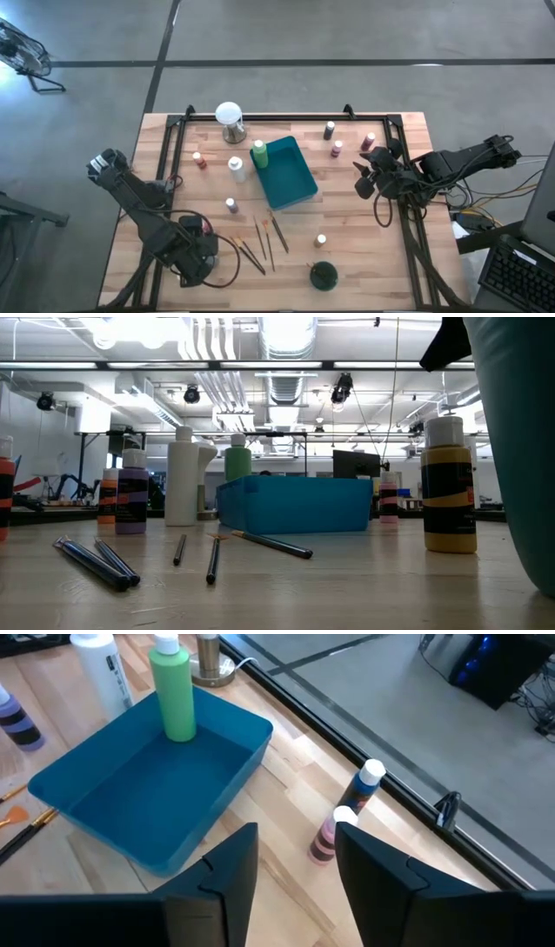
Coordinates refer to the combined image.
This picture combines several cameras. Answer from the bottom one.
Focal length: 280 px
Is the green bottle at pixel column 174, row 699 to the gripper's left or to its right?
Left
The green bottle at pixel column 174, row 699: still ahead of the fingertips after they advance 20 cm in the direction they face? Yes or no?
Yes
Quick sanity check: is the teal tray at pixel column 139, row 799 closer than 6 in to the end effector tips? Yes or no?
No
